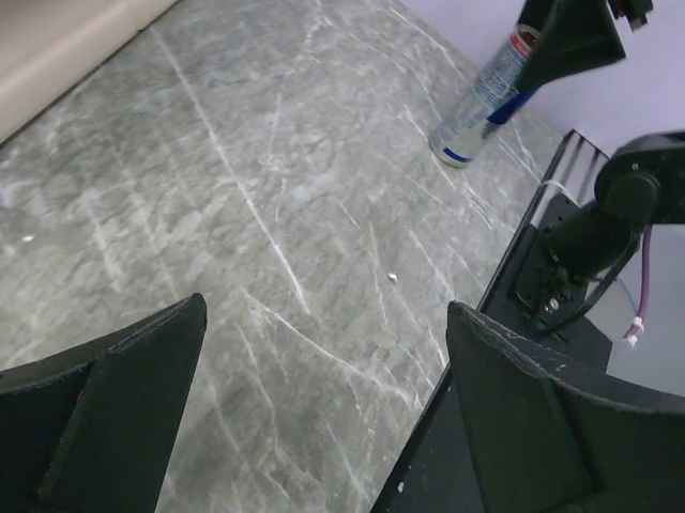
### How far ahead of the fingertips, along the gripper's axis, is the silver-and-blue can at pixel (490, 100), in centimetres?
27.6 centimetres.

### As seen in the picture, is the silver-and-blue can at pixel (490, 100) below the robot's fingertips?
No.

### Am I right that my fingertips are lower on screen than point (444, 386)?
No.

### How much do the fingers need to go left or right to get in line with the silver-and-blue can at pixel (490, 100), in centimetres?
14.0 centimetres to the right.

